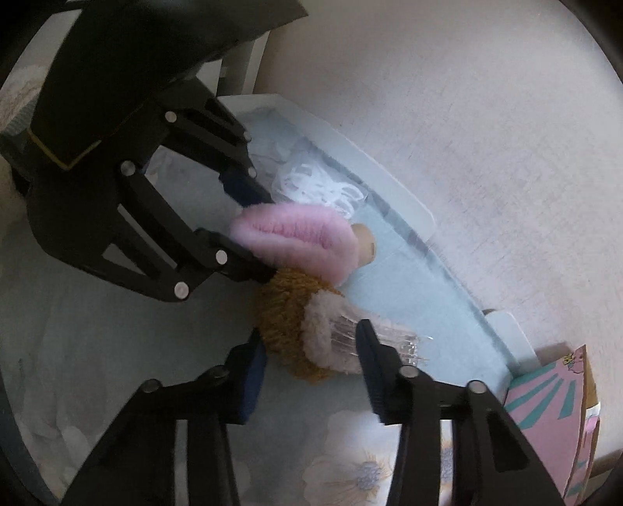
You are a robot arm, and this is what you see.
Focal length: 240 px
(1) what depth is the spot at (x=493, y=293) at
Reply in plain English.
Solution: Approximately 17.2 cm.
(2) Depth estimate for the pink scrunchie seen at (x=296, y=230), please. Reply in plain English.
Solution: Roughly 12.1 cm from the viewpoint.
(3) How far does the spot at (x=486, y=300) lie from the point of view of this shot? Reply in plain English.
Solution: Approximately 17.9 cm.
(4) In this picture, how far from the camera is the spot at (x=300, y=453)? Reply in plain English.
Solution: About 9.6 cm from the camera.
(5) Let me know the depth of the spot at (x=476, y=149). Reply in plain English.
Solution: Looks like 13.9 cm.
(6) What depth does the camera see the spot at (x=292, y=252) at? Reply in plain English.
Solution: Looks like 11.7 cm.
